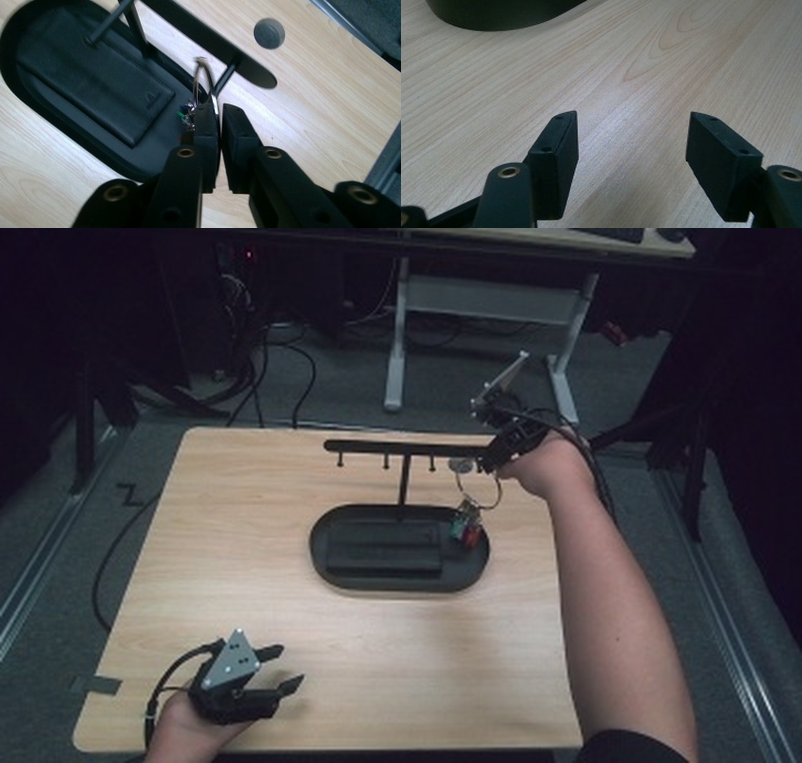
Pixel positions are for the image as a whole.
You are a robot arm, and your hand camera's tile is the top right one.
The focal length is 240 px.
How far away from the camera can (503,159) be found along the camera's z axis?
5.21 inches

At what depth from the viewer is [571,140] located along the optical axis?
0.088 metres

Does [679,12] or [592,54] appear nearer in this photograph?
[592,54]

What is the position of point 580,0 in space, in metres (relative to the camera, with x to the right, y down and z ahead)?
(-0.019, -0.105, 0.223)

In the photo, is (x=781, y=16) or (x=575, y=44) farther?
(x=781, y=16)

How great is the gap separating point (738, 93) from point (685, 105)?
0.133ft

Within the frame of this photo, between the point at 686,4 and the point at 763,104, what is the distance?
127 millimetres

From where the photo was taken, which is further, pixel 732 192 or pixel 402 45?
pixel 402 45

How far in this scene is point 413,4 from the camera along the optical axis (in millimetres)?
226

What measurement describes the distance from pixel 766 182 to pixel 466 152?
0.460ft

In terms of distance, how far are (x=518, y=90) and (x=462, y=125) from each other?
40 millimetres

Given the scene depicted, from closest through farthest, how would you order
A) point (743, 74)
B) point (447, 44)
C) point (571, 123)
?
point (571, 123) → point (743, 74) → point (447, 44)

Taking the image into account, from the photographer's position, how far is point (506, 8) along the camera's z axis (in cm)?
18.7

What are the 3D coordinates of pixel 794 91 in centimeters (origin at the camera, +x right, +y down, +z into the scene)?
(13.5, -1.6, 16.2)

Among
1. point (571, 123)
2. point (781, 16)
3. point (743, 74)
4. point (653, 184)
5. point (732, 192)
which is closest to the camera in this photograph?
point (732, 192)

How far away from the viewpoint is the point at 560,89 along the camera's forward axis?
16.3 centimetres

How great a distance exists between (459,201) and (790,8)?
30.9 cm

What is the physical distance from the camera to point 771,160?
5.15 inches

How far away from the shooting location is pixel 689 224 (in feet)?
0.366

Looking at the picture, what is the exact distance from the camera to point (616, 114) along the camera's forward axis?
150mm

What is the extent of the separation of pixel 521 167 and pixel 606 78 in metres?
0.112

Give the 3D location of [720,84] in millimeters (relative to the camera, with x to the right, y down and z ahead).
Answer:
(84, -21, 165)

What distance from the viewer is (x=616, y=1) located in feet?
0.756
